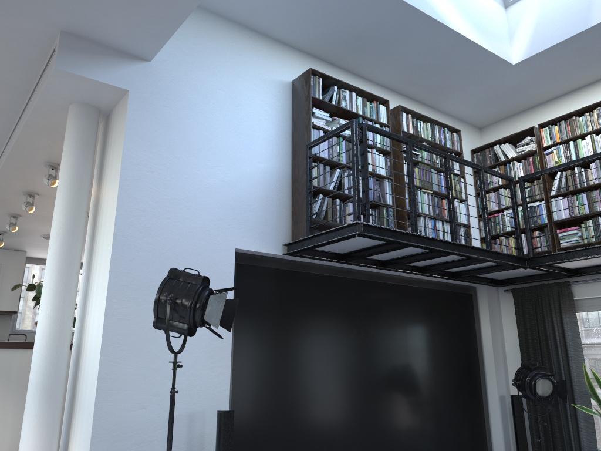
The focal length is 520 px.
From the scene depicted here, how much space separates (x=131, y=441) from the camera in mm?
3378

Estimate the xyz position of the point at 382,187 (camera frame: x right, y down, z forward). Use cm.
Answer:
(81, -17, 509)

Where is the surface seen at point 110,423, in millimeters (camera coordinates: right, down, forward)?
(-1219, 1398, 3329)

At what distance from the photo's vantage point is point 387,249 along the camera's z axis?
4331 mm

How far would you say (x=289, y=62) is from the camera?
5.07 meters

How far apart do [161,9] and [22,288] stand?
8.10 m

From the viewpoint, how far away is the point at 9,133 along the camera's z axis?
5403 mm

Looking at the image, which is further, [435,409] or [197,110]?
[435,409]

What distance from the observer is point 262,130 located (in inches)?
184

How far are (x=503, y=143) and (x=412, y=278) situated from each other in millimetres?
2194

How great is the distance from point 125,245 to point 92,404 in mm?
1054

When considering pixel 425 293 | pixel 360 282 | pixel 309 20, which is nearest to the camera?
pixel 309 20

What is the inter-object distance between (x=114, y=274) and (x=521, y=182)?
13.0 ft

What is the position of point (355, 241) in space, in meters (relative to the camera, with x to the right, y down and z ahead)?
(0.46, 0.31, 4.33)

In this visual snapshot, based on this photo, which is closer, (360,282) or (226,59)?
(226,59)

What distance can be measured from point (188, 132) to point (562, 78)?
4.15m

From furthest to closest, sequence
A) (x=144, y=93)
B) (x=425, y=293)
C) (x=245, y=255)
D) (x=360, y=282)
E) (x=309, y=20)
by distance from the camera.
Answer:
(x=425, y=293), (x=360, y=282), (x=309, y=20), (x=245, y=255), (x=144, y=93)

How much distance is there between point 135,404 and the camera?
11.3 ft

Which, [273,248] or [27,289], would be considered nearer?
[273,248]

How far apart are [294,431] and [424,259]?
72.8 inches

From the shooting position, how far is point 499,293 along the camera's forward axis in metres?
6.25

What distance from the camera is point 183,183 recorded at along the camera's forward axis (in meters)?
4.06

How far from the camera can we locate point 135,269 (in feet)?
12.0
